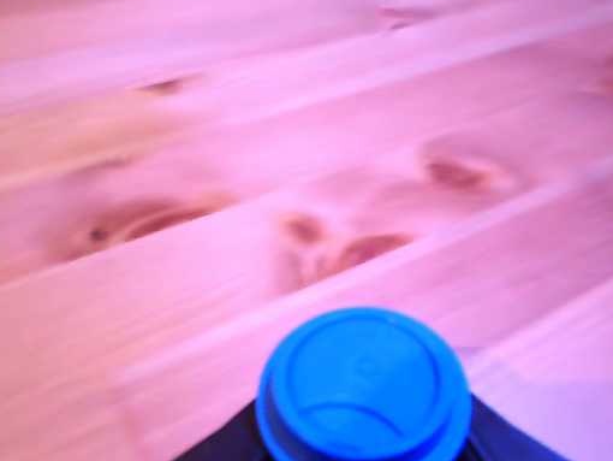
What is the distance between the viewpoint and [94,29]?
29.5 cm

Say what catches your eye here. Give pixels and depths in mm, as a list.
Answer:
- blue capsule (363, 401): 84 mm

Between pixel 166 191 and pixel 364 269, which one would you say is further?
pixel 166 191

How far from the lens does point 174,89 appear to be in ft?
0.84

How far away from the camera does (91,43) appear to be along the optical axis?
284mm

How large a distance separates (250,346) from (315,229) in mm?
52

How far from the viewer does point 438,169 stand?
219 millimetres

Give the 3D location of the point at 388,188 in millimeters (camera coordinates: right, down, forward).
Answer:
(32, -16, 209)

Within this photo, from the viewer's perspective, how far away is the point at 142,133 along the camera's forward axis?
0.23 metres

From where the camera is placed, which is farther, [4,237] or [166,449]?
[4,237]

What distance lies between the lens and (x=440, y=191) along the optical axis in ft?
0.68

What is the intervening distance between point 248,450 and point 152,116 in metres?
0.18

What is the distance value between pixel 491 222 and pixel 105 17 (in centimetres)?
23.4

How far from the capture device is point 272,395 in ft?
0.29

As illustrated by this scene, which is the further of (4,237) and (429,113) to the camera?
(429,113)

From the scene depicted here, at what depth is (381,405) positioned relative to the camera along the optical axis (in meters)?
0.08

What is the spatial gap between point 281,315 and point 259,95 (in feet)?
0.41

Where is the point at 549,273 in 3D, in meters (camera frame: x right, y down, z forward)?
(0.082, 0.015, 0.179)
